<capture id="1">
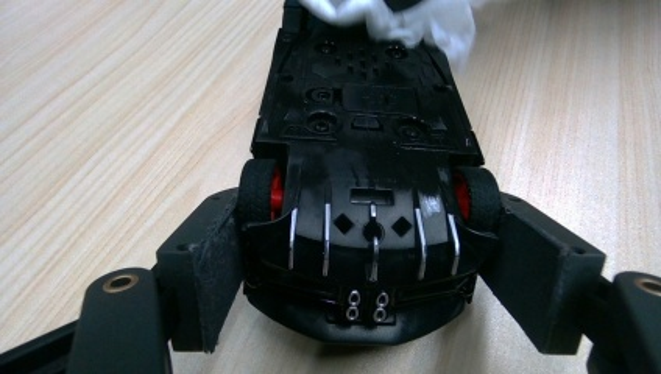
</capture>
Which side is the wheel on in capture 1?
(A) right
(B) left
A

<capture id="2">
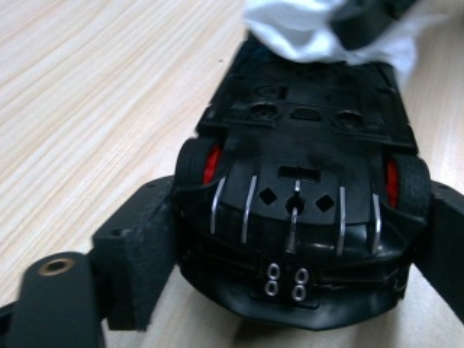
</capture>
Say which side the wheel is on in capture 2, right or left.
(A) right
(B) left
A

